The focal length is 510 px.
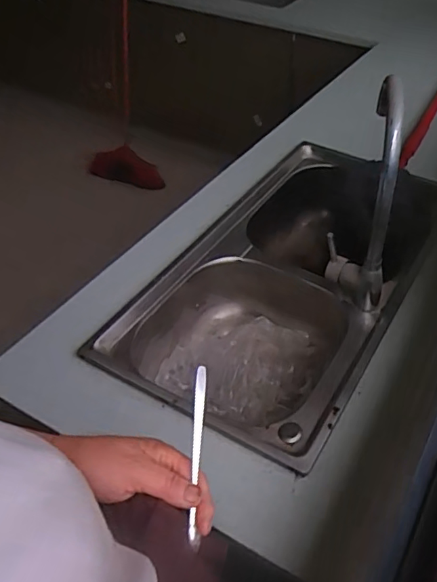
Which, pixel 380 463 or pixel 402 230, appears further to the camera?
pixel 402 230

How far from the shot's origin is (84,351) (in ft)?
2.72

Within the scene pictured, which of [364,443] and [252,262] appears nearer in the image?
[364,443]

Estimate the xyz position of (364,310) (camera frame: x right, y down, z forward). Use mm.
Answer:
(261, 32, 864)

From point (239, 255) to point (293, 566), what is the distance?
0.55 meters

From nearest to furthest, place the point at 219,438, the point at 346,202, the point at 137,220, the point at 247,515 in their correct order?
the point at 247,515
the point at 219,438
the point at 346,202
the point at 137,220

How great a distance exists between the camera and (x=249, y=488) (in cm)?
65.7

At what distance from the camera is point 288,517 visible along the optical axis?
0.63m

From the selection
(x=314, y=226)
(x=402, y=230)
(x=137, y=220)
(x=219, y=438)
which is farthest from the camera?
(x=137, y=220)

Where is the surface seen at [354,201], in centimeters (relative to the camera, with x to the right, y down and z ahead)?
(31.3, -20.6, 112.1)

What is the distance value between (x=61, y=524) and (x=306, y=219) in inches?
43.74

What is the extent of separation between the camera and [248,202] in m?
1.09

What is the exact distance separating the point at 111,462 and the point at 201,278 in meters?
0.64

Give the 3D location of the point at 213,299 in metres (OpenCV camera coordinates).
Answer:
(-0.002, 0.015, 1.018)

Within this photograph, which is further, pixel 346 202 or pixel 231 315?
pixel 346 202

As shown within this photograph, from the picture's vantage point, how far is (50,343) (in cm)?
83.0

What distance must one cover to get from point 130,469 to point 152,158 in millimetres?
2328

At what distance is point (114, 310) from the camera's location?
0.89 metres

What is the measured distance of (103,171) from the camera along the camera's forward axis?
269.6 cm

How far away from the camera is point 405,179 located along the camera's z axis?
1.09 meters

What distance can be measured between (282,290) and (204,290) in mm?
157

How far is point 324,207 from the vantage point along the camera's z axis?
1.23m

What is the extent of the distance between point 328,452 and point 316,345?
0.27 m
